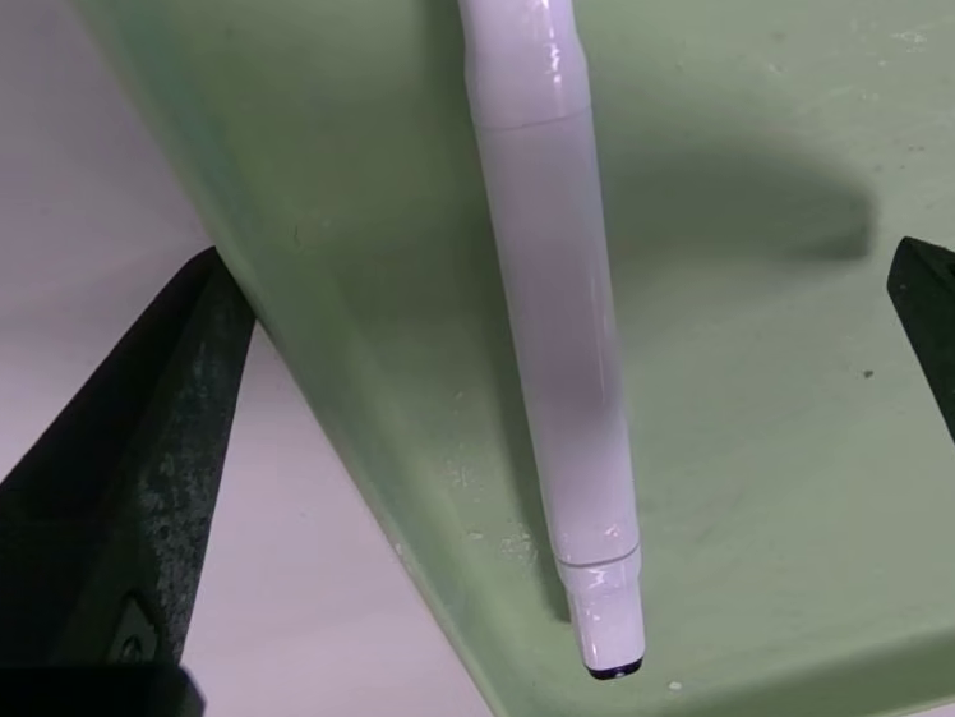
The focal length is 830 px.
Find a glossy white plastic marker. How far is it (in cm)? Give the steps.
Position in the image: (548, 249)
Opposite edges: (499, 256), (605, 241)
Size in the image = √((605 − 499)² + (256 − 241)²) = 107 px
Actual size ≈ 1.5 cm
Depth = focal length × actual size / size in the image = 830 × 1.5 / 107 = 11.6 cm
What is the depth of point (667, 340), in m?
0.141
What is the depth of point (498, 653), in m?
0.173
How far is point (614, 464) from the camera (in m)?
0.128
